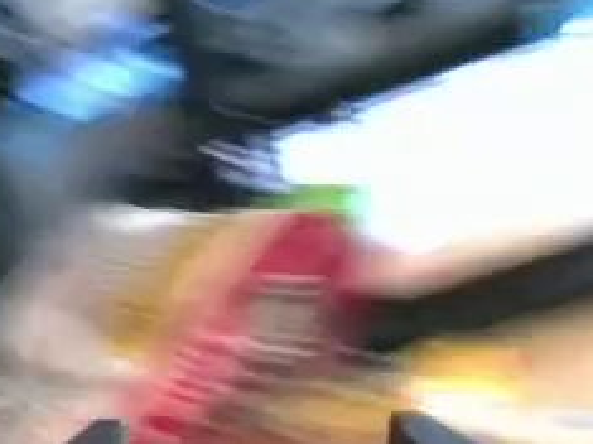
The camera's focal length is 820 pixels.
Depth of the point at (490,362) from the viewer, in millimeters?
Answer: 575
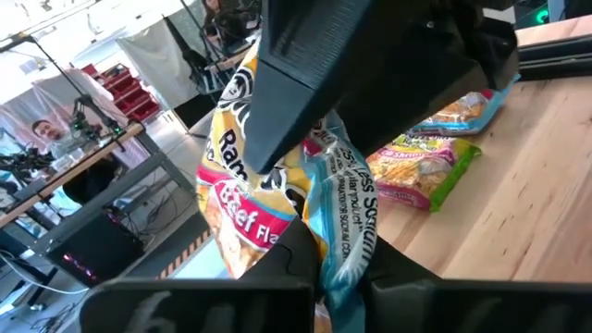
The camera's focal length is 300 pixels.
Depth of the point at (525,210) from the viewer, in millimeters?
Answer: 267
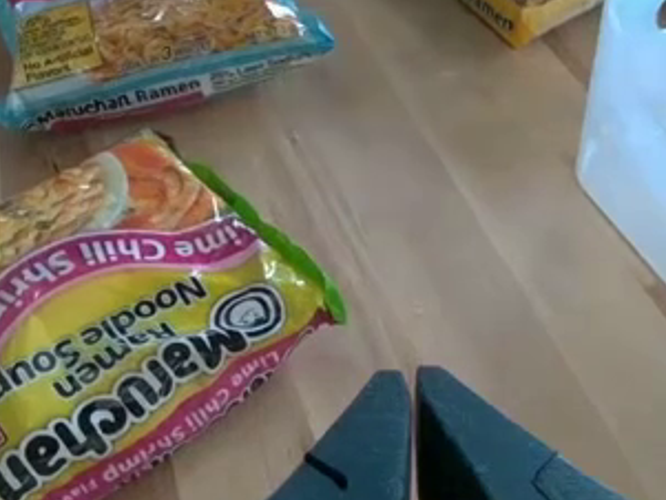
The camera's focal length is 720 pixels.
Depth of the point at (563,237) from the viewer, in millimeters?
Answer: 281
